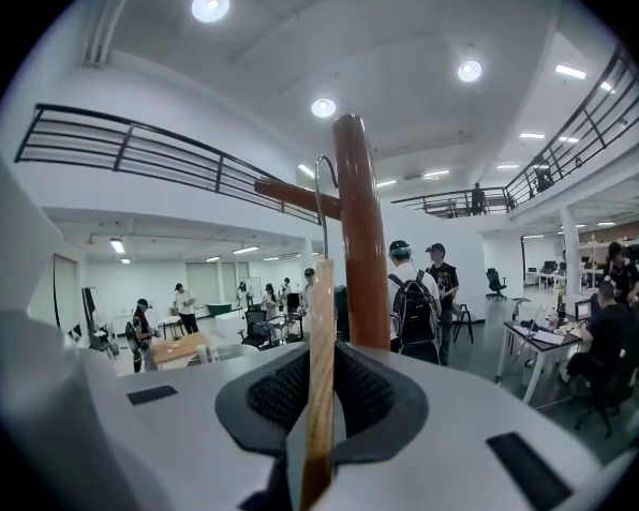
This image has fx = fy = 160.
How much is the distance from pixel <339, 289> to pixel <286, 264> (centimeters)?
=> distance from pixel <339, 289> to pixel <286, 264> is roughly 446.4 cm
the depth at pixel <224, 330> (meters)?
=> In camera coordinates, pixel <224, 330> has a depth of 4.463 m.
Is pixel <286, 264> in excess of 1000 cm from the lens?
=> no
